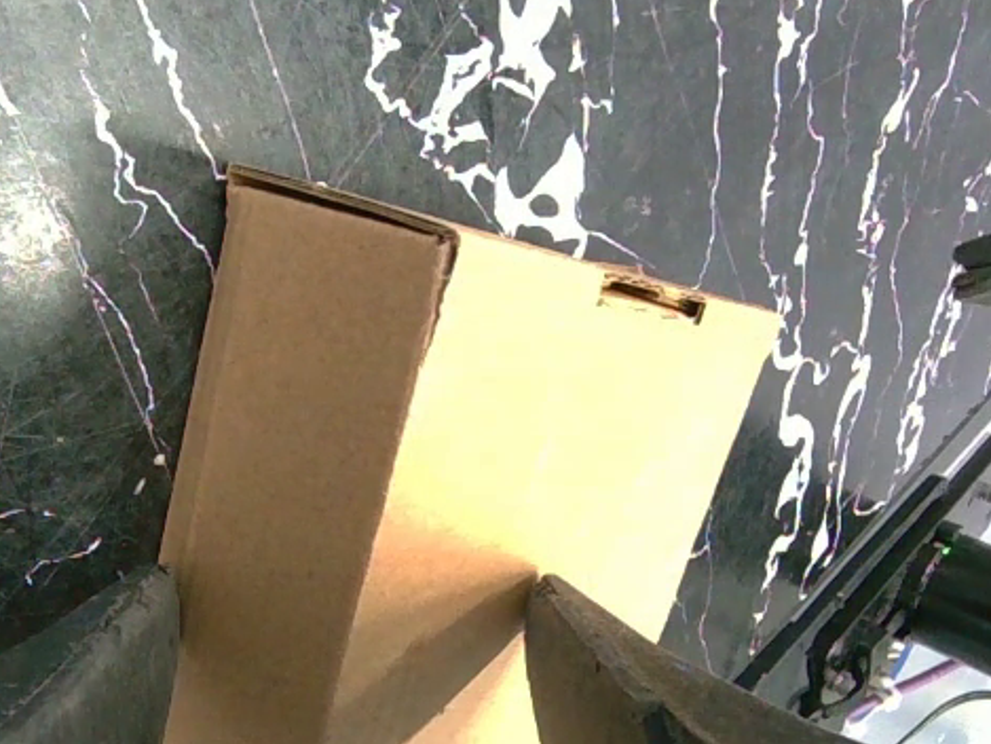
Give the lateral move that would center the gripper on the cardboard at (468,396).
1.6 cm right.
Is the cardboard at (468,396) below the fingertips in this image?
No.
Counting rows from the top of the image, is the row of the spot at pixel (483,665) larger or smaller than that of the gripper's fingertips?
Larger.
